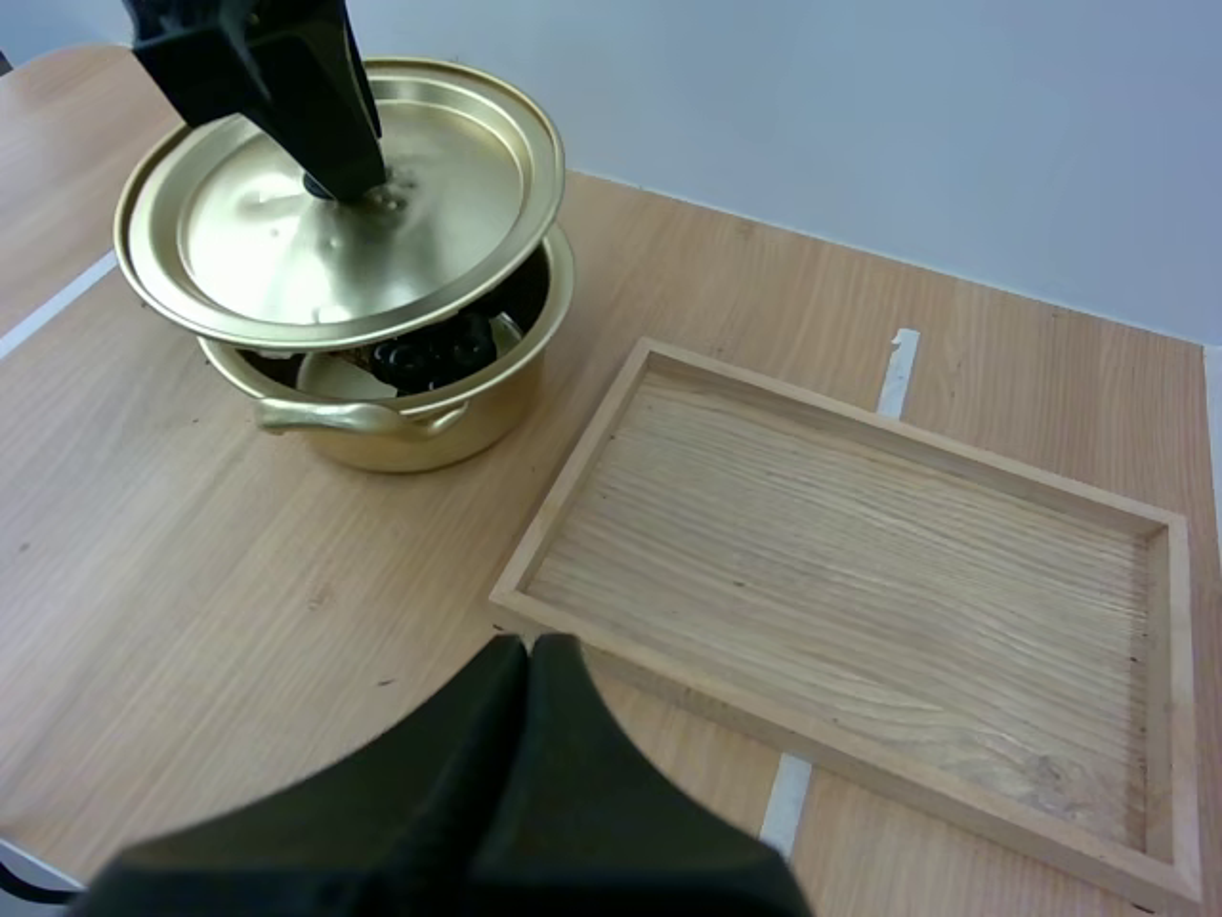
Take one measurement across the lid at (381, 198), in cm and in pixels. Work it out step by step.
True span ≈ 16.8 cm
Opposite edges: (135, 287), (557, 135)
Apparent span = √((557 − 135)² + (287 − 135)²) = 449 px
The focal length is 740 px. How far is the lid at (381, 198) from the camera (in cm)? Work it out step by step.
Depth = focal length × true span ÷ apparent span = 740 × 16.8 ÷ 449 = 27.7 cm
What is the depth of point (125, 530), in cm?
33.0
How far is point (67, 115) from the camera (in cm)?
51.6
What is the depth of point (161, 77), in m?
0.16
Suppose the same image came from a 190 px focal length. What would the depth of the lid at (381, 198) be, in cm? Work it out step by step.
Depth = focal length × true span ÷ apparent span = 190 × 16.8 ÷ 449 = 7.1 cm
